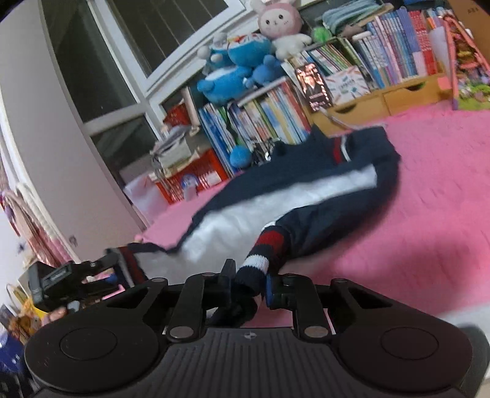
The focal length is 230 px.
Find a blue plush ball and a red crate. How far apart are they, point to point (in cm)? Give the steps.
Blue plush ball: pixel (240, 156), depth ≈ 75.2 cm
Red crate: pixel (208, 163), depth ≈ 84.2 cm
Difference in the image plane ≈ 12.5 cm
Depth difference = 84.2 - 75.2 = 9.0 cm
Distance = sqrt(difference in the image plane^2 + depth difference^2) = sqrt(12.5^2 + 9.0^2) = 15.4 cm
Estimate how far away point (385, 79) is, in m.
0.500
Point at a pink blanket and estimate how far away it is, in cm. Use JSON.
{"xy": [424, 253], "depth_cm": 17.2}
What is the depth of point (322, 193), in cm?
36.4
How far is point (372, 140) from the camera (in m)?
0.415
